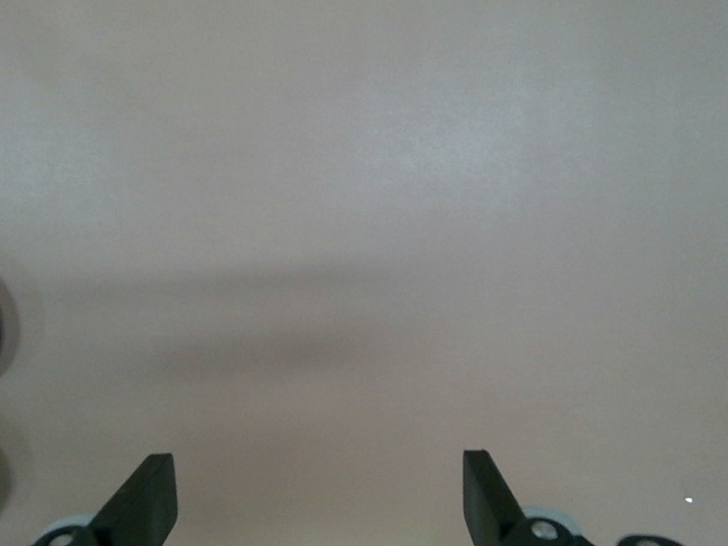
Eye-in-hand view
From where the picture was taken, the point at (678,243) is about 60.9 centimeters away.
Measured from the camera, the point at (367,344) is 63.7 centimeters away.
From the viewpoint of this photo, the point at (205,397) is 65.2 centimeters away.
